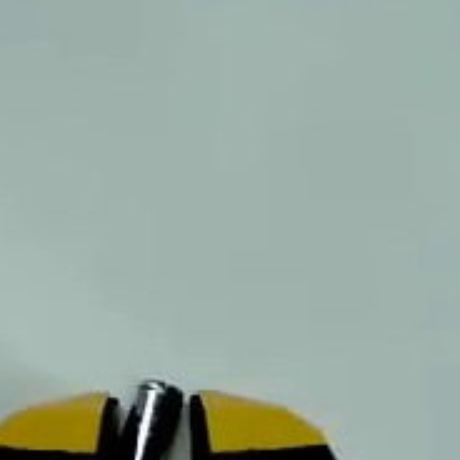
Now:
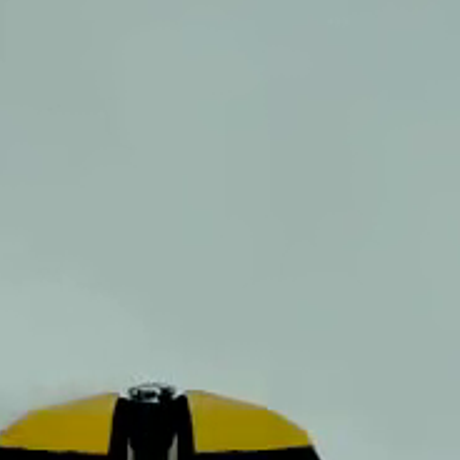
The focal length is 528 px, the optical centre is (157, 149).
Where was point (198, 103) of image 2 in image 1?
[233, 52]
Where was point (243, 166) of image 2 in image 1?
[278, 127]
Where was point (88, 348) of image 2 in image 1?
[81, 317]
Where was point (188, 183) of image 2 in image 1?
[214, 139]
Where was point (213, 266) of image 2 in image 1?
[234, 237]
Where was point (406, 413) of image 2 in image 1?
[429, 433]
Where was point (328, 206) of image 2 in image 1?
[368, 184]
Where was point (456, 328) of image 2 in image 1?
out of view
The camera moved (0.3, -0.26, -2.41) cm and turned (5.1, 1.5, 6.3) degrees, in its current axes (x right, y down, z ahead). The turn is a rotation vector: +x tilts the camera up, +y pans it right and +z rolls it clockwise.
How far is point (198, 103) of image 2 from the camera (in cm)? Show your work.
Match in image 1: (233, 52)
Lens distortion: small
Corrected for the turn = (233, 52) rotated by (-5.1, -1.5, -6.3) degrees = (210, 93)
Parallax in x = 210 - 198 = 12 px
Pixels from centre = 210 - 157 = 53 px
Depth = (focal length * move right - pixels from centre * move ahead) / parallax = (528 * 0.3 - 53 * (-2.41)) / 12 = (158.4 - (-127.73)) / 12 = 286.13 / 12 = 23.8 cm
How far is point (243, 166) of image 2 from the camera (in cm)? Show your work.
Match in image 1: (278, 127)
Lens distortion: small
Corrected for the turn = (278, 127) rotated by (-5.1, -1.5, -6.3) degrees = (263, 162)
Parallax in x = 263 - 243 = 20 px
Pixels from centre = 263 - 157 = 106 px
Depth = (focal length * move right - pixels from centre * move ahead) / parallax = (528 * 0.3 - 106 * (-2.41)) / 20 = (158.4 - (-255.46)) / 20 = 413.86 / 20 = 20.7 cm
